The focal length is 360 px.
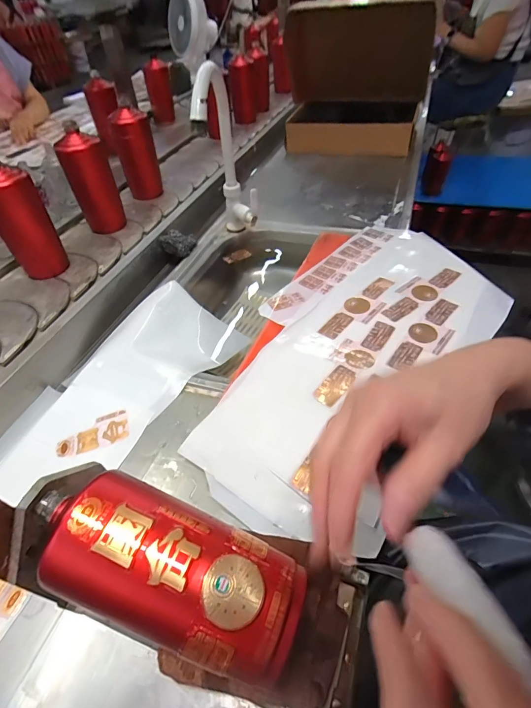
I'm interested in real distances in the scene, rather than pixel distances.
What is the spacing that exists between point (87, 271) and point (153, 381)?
0.295 meters

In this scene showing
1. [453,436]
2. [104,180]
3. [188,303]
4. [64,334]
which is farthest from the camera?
[104,180]

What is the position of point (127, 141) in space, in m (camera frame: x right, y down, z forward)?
(-0.295, -0.456, 0.778)

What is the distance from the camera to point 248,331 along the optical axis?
69.0 centimetres

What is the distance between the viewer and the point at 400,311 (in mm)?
548

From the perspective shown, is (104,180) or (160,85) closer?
(104,180)

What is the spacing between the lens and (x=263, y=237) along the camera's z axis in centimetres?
79.7

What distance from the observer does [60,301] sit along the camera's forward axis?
0.595 meters

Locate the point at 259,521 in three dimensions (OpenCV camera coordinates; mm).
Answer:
(-6, 168, 365)

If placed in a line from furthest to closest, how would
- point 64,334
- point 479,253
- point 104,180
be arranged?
point 479,253
point 104,180
point 64,334

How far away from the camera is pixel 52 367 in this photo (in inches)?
21.67

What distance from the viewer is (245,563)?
9.41 inches

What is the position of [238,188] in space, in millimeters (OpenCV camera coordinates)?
(-54, -332, 731)

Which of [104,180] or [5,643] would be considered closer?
[5,643]

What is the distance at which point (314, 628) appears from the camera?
10.52 inches

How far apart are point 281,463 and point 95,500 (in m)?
0.197

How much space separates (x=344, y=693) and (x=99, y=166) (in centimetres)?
82.7

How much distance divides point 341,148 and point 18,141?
110.0 centimetres

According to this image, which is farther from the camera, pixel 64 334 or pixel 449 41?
pixel 449 41

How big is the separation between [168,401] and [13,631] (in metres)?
0.261

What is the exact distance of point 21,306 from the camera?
600mm

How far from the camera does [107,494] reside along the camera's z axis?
0.257m

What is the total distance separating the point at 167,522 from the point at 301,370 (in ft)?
0.860
